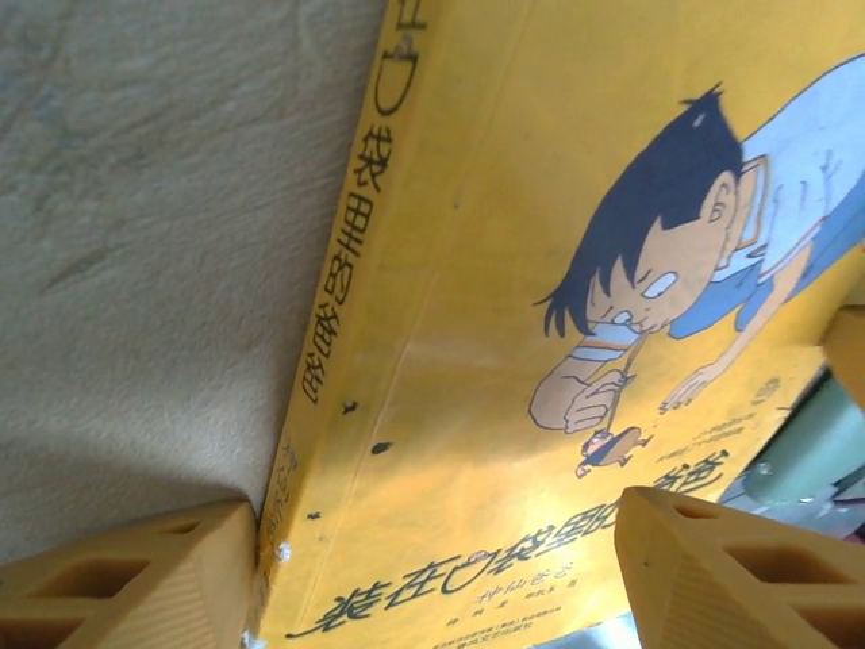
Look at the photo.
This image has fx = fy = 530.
<question>How distant is the yellow book @ (596,257) from the gripper fingertips? Roughly is fine. Use a full sentence.</question>
<answer>From the fingertips, the distance to the yellow book @ (596,257) comes to 5 cm.</answer>
